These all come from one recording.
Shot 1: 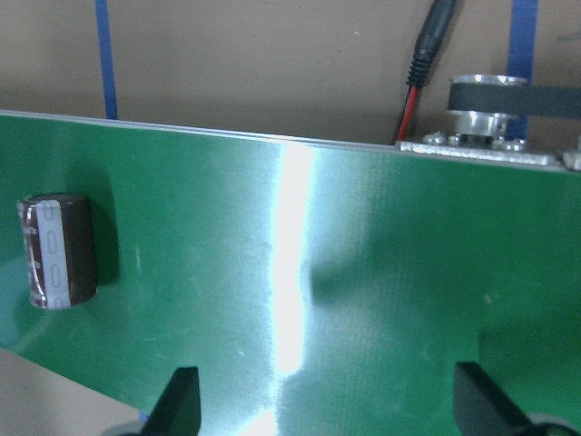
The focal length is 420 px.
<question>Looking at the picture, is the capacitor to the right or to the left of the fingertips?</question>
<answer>Left.</answer>
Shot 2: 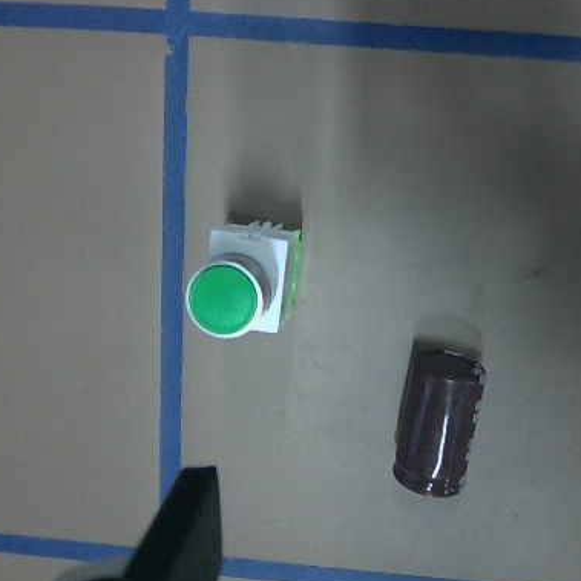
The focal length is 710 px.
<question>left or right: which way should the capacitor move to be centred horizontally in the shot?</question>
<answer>Left.</answer>
